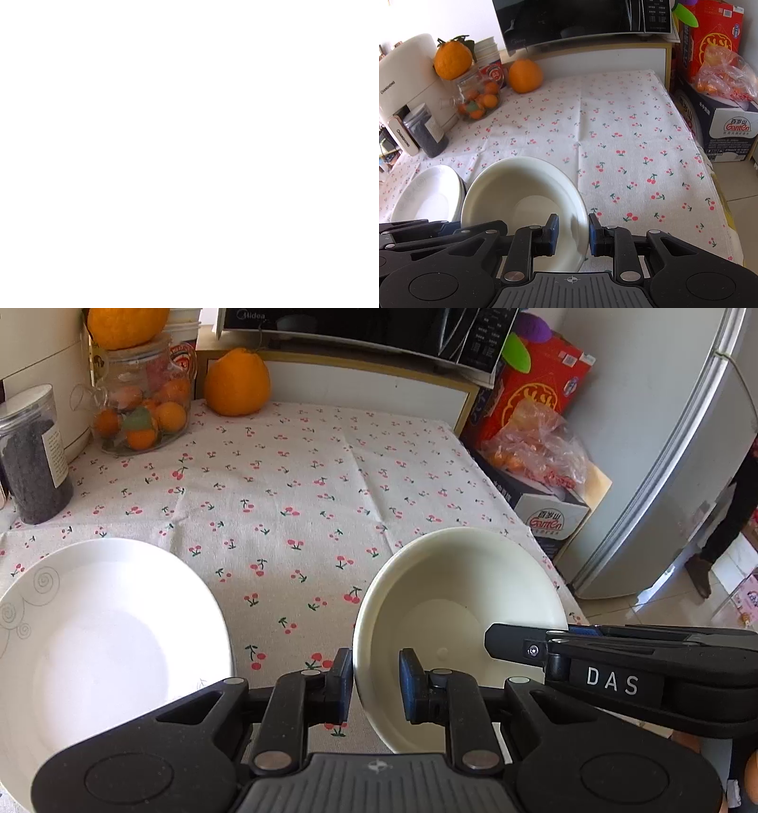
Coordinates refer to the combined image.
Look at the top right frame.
Does the spot at (665, 215) sit beyond the 50 cm mark from the camera?
No
i need the depth for the carton at (731, 125)
(in cm)
47.1
Tell me how far into the scene the table at (625, 135) sits, measured from the camera. (in cm)
31.9
Which is nearer in depth, the spot at (709, 95) or the spot at (658, 13)?
spot at (658, 13)
Is the spot at (679, 143) nearer than 40 cm to the camera or not?
Yes
